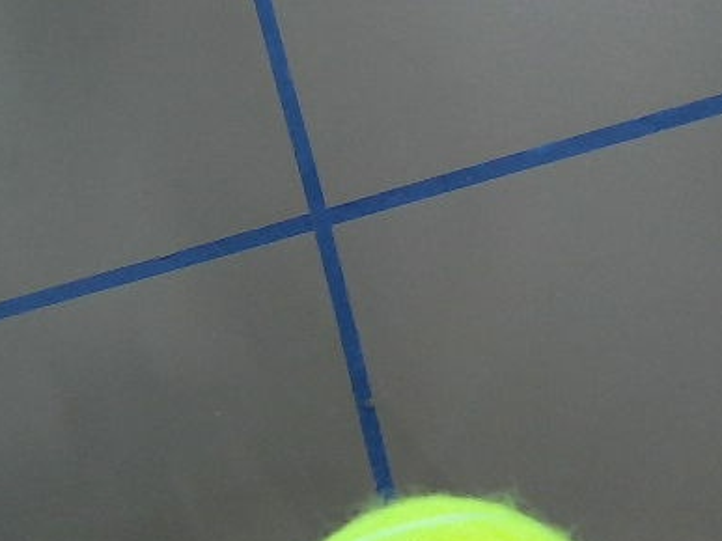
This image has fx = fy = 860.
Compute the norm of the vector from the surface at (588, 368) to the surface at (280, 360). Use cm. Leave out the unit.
16.4
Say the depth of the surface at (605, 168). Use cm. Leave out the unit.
43.8
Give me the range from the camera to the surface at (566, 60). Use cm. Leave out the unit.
44.6
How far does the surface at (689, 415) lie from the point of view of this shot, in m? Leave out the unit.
0.422
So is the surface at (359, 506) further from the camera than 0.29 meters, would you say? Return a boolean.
True
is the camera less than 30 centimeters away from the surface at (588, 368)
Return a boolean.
False
